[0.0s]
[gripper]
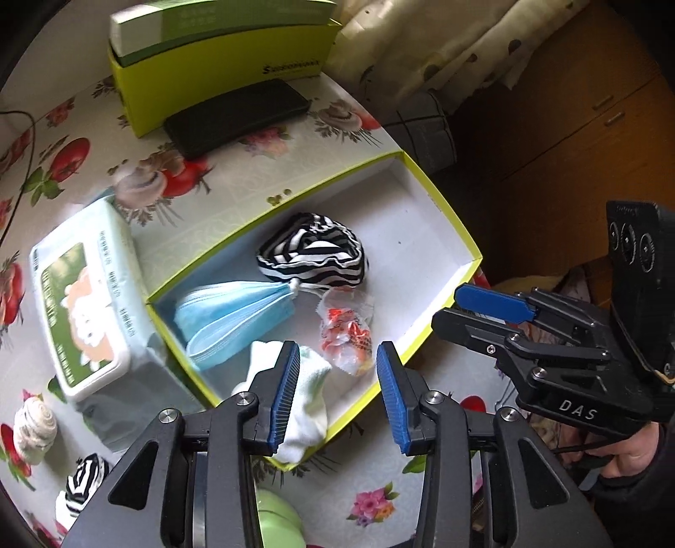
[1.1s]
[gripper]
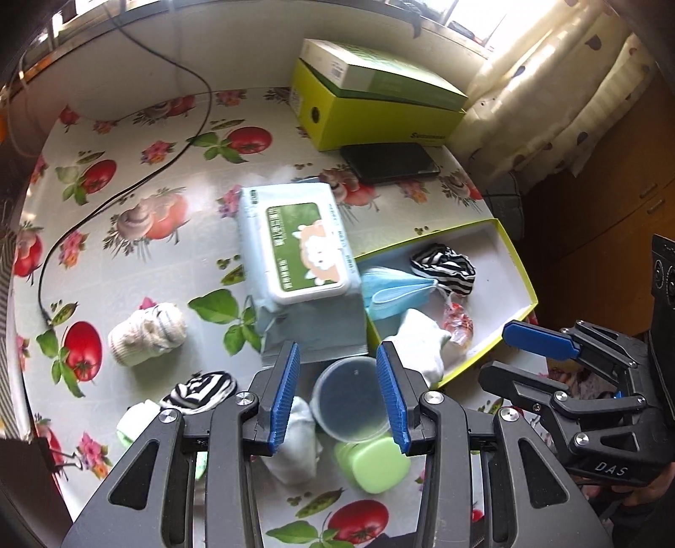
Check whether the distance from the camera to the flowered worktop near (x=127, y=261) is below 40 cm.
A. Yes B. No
A
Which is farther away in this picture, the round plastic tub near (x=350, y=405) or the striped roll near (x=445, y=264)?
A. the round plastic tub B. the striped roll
B
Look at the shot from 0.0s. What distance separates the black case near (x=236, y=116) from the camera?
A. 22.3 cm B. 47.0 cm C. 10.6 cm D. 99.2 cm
A
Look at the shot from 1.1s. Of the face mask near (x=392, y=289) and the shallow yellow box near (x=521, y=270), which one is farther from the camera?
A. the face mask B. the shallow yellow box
B
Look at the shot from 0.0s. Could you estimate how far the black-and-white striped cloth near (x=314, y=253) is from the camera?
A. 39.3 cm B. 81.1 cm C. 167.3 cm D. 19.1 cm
D
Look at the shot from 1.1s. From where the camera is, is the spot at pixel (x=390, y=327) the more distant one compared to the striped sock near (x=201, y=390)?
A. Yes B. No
A
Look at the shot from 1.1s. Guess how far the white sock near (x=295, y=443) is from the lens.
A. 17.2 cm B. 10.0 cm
A
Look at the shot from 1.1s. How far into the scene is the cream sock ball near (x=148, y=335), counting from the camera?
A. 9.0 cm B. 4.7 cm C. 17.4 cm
C
